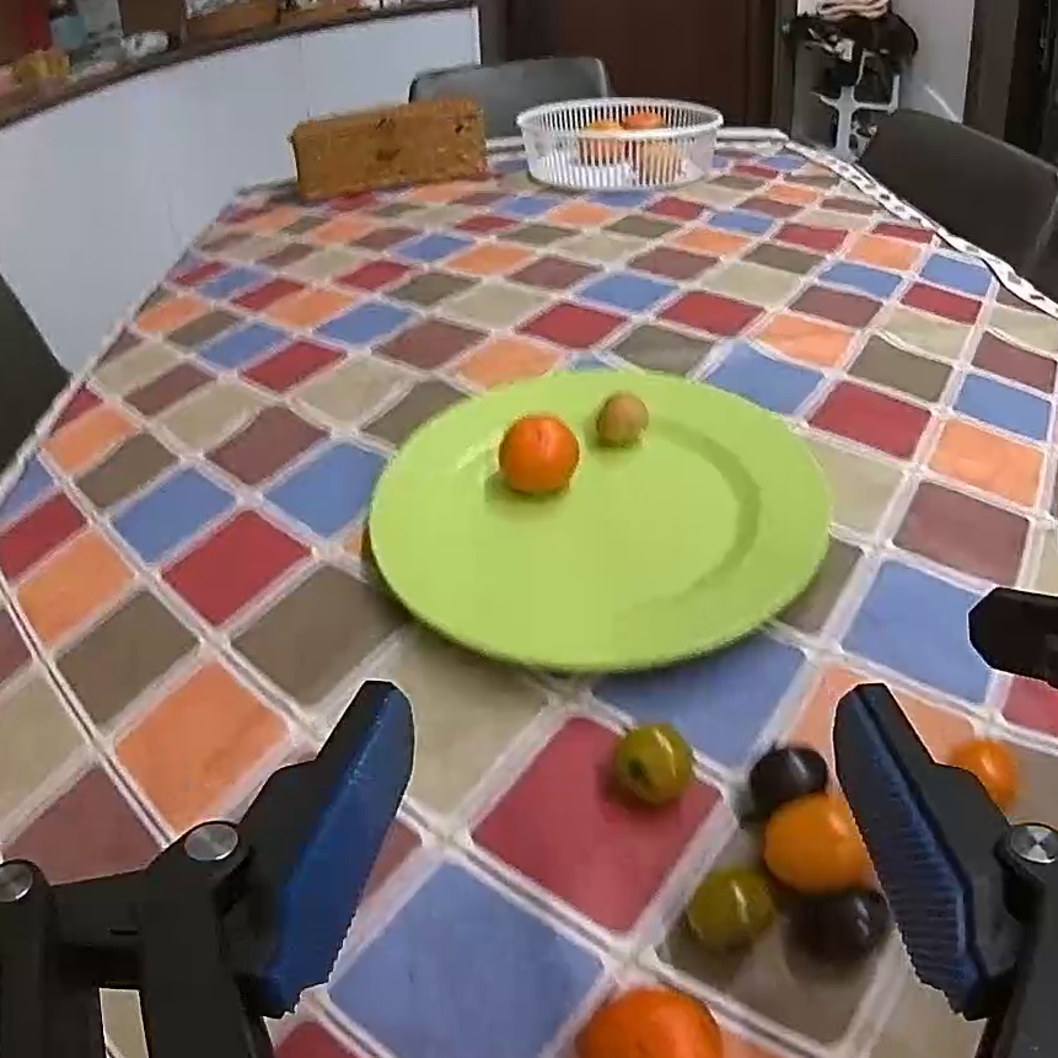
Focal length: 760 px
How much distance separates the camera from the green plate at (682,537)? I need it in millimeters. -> 360 millimeters
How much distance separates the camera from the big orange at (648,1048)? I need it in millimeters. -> 160 millimeters
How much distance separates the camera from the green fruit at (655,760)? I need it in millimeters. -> 244 millimeters
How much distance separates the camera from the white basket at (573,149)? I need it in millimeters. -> 827 millimeters
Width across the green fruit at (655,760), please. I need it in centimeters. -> 2.7 centimeters
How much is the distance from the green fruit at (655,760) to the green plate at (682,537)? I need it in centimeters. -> 13.6 centimeters
